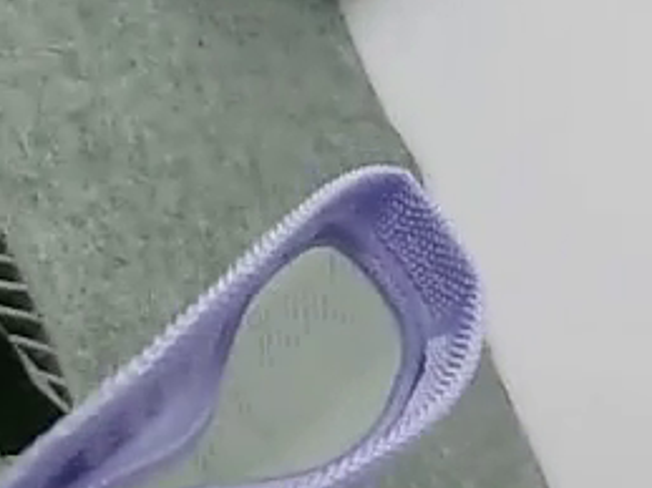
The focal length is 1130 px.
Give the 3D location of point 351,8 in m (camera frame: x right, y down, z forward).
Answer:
(0.015, -0.134, 0.673)

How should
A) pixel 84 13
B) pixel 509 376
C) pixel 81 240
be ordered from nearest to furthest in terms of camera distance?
pixel 81 240 → pixel 84 13 → pixel 509 376

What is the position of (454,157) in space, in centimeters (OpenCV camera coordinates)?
(7.0, -4.7, 62.4)

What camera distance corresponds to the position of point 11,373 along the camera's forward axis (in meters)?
0.14

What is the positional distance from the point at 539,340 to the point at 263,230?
166mm

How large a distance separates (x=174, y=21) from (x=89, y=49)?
6.4 cm

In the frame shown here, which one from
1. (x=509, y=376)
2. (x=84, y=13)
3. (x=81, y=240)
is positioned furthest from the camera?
(x=509, y=376)

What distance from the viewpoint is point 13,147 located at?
1.427 feet

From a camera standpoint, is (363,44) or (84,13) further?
(363,44)

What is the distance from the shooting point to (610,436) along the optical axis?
0.56 meters

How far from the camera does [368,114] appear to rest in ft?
2.06

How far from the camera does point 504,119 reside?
60.5 centimetres

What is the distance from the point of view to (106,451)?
14.7cm

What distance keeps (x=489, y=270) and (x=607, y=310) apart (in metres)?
0.07

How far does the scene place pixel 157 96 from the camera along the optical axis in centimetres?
50.9

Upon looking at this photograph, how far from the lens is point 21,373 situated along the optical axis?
0.14m

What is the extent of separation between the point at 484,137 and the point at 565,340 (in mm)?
119

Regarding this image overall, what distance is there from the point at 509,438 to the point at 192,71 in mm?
237

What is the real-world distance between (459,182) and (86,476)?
489 mm

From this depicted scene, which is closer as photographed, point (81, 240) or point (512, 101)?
point (81, 240)

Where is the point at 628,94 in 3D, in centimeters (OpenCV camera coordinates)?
(14.7, -7.2, 56.1)

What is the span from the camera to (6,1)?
0.47 meters
